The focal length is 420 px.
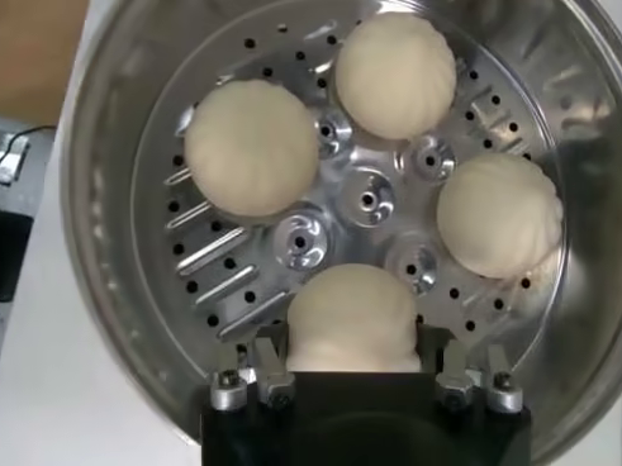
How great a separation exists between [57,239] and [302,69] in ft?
0.887

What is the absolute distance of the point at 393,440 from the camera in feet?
0.410

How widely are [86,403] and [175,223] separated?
0.220m

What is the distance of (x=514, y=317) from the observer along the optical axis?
254 mm

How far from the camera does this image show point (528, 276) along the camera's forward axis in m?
0.258

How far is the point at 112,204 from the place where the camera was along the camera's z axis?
0.213 meters

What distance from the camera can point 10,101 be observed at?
1096 millimetres

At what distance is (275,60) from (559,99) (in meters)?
0.184

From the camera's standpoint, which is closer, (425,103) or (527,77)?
(425,103)

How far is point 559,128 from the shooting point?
0.859 ft

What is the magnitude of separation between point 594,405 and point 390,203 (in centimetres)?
15.0

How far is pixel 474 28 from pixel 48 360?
42.7cm

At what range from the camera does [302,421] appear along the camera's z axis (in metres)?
0.136

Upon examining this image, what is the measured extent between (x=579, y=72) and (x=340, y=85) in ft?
0.461

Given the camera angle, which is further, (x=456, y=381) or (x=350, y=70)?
(x=350, y=70)

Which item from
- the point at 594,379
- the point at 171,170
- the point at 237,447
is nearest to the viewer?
the point at 237,447

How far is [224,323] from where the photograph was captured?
0.789 ft

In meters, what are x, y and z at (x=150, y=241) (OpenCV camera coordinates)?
(-0.091, 0.005, 0.240)

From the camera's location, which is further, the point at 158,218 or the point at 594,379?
the point at 158,218

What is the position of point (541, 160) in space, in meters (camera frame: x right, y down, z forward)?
(0.156, -0.049, 0.271)

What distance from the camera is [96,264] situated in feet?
0.594

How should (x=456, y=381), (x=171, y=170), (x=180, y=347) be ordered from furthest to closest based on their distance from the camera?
(x=171, y=170), (x=180, y=347), (x=456, y=381)

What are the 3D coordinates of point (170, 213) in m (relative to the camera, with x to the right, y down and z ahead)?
(-0.083, -0.012, 0.249)
